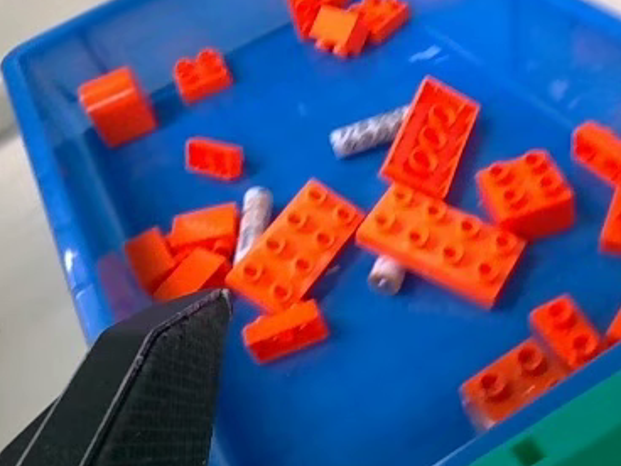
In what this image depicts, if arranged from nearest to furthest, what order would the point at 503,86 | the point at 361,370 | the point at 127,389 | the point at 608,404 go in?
1. the point at 127,389
2. the point at 608,404
3. the point at 361,370
4. the point at 503,86

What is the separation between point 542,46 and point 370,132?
87mm

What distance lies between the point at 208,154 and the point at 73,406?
0.941 feet

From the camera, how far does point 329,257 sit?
0.28m

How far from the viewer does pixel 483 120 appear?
314mm

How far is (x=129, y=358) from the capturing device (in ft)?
0.24

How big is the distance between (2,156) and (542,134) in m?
0.33

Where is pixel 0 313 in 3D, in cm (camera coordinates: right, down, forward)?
(-15.1, 3.9, 33.4)

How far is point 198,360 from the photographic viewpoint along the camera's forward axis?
87mm

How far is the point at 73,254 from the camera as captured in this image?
0.26 meters

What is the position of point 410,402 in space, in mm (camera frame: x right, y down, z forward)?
(35, 59, 227)

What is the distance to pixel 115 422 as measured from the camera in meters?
0.06

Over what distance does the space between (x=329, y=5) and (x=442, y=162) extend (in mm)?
165

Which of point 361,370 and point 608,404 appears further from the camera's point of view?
point 361,370

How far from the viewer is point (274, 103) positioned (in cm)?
37.5

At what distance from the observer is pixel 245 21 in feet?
1.38

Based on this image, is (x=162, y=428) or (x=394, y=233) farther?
(x=394, y=233)

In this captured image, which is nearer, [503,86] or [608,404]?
[608,404]

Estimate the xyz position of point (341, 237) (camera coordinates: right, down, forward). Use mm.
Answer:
(14, 2, 285)

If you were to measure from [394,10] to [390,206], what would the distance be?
0.16 meters

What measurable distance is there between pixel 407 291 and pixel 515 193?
0.190 feet

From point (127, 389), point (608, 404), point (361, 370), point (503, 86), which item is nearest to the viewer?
point (127, 389)

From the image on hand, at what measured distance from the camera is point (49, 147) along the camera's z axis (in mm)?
325
